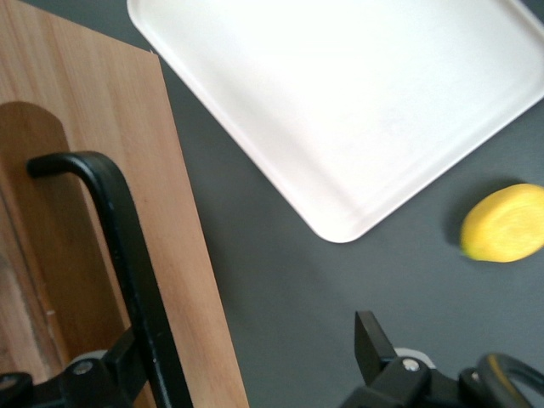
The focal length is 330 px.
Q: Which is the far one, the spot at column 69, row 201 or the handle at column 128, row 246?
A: The spot at column 69, row 201.
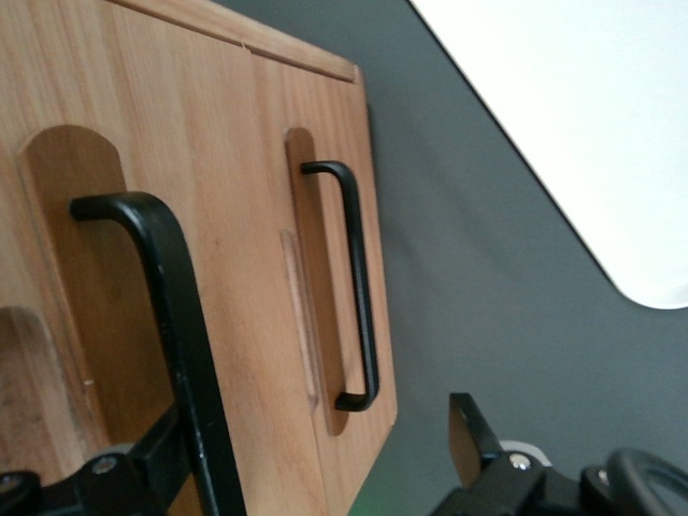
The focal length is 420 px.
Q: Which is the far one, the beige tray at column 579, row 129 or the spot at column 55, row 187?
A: The beige tray at column 579, row 129.
